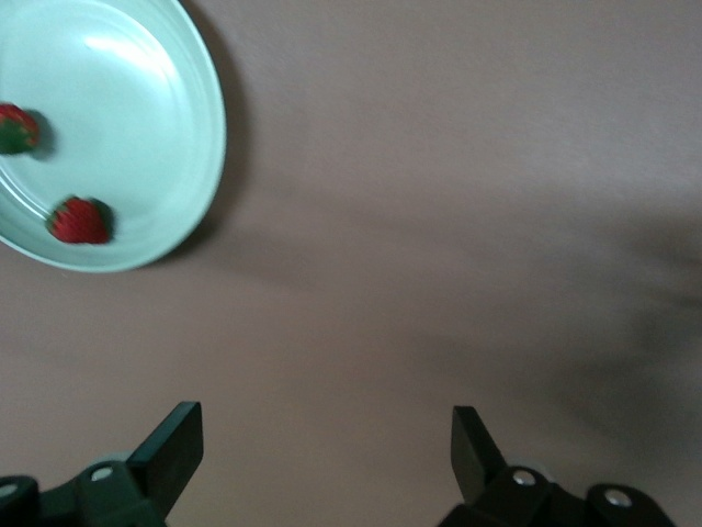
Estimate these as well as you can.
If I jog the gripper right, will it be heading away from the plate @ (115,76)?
yes
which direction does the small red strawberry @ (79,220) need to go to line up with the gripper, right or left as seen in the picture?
right
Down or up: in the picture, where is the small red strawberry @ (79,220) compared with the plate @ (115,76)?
down
